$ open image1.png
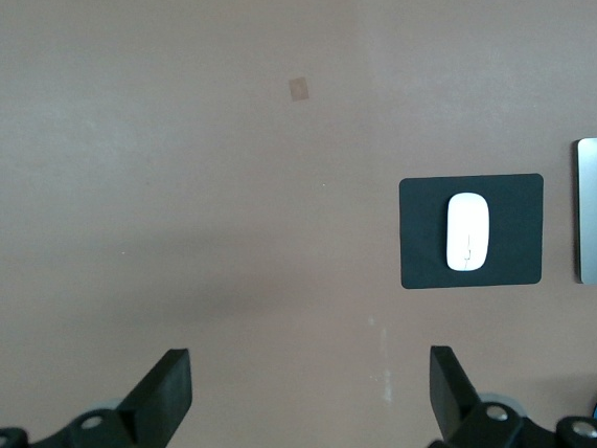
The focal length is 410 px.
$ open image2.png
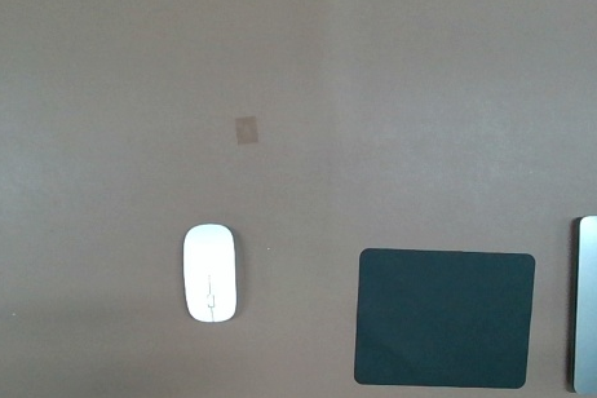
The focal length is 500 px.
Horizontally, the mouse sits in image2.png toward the left.
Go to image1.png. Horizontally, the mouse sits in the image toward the right.
